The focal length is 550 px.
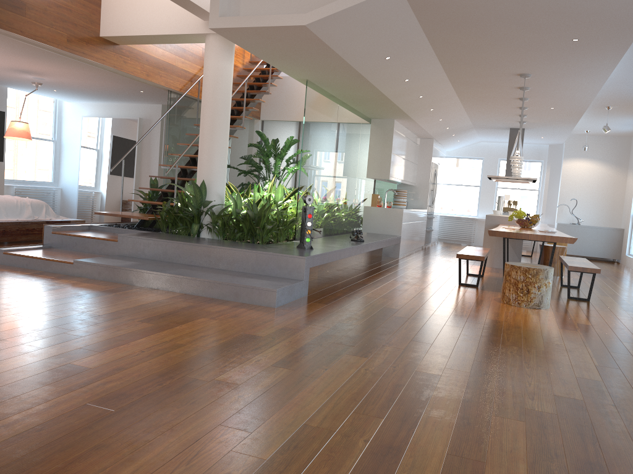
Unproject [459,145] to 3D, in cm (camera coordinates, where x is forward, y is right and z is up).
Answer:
(1307, 341, 217)

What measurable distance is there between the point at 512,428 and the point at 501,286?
14.9 feet

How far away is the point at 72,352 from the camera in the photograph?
293 cm

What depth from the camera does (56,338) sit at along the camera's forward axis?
315cm

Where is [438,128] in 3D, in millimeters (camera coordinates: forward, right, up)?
(10167, 2264, 2012)

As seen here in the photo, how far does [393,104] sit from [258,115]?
3.51 m

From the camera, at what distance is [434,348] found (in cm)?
358

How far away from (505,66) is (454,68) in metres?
0.57

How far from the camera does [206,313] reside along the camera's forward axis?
404cm

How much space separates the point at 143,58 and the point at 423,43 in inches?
148

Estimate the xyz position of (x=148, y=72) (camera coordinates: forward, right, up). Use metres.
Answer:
(7.25, -2.23, 2.18)

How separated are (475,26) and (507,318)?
258 cm

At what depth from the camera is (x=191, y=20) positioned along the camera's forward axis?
596cm

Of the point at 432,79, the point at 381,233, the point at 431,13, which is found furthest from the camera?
the point at 381,233

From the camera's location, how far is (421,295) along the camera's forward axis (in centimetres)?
560

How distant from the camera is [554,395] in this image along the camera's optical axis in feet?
9.34

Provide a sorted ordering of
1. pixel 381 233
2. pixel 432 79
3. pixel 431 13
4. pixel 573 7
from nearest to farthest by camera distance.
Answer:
pixel 573 7, pixel 431 13, pixel 432 79, pixel 381 233

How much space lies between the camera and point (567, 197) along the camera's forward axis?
484 inches

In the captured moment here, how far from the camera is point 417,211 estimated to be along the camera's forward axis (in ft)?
33.7

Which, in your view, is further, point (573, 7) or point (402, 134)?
point (402, 134)

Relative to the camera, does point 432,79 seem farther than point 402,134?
No

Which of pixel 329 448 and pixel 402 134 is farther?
pixel 402 134

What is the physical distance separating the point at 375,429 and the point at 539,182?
12155 millimetres
